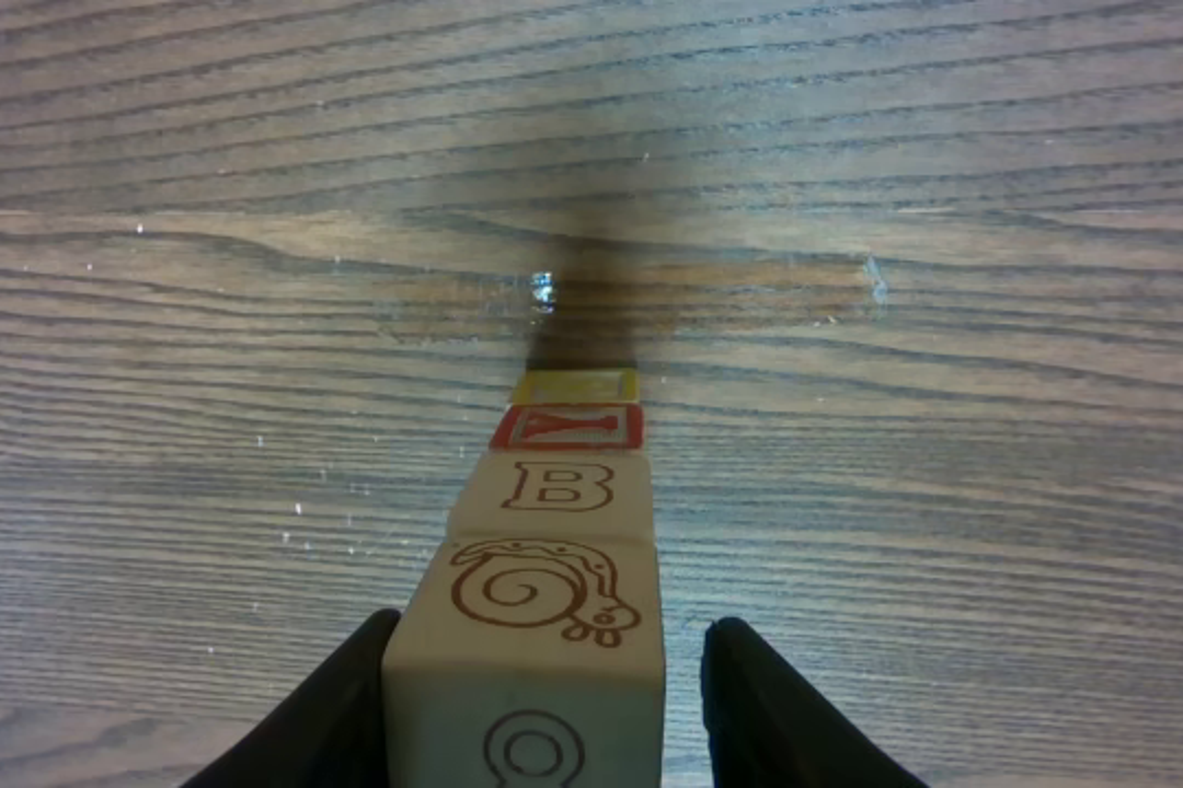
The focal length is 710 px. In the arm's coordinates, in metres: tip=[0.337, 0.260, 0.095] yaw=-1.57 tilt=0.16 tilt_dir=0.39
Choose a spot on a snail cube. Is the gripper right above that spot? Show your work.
Snail cube: at (526, 657)
Going straight down, the gripper lands at: (575, 651)
Error right in the image ≈ -0.004 m
Error up in the image ≈ 0.011 m
Image right, in the arm's axes = (cos(yaw), sin(yaw)) = (cos(-1.57), sin(-1.57)) = (0.001, -1.000)
Image up, in the arm's axes = (-sin(yaw), cos(yaw)) = (1.000, 0.001)
Move = error right × image right + error up × image up = -0.004 × (0.001, -1.000) + 0.011 × (1.000, 0.001) = (0.011, 0.004) m
Target = tip + move = (0.337, 0.260) + (0.011, 0.004) = (0.348, 0.264) m
Distance to move = √(0.011² + 0.004²) = 0.012 m
Lined up (within 0.02 m)? 0.012 < 0.02, so yes
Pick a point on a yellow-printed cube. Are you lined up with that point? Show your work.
Yellow-printed cube: at (550, 386)
Going straight down, the gripper lands at: (575, 651)
Error right in the image ≈ -0.013 m
Error up in the image ≈ 0.012 m
Image right, in the arm's axes = (cos(yaw), sin(yaw)) = (cos(-1.57), sin(-1.57)) = (0.001, -1.000)
Image up, in the arm's axes = (-sin(yaw), cos(yaw)) = (1.000, 0.001)
Move = error right × image right + error up × image up = -0.013 × (0.001, -1.000) + 0.012 × (1.000, 0.001) = (0.012, 0.013) m
Target = tip + move = (0.337, 0.260) + (0.012, 0.013) = (0.349, 0.273) m
Distance to move = √(0.012² + 0.013²) = 0.018 m
Lined up (within 0.02 m)? 0.018 < 0.02, so yes
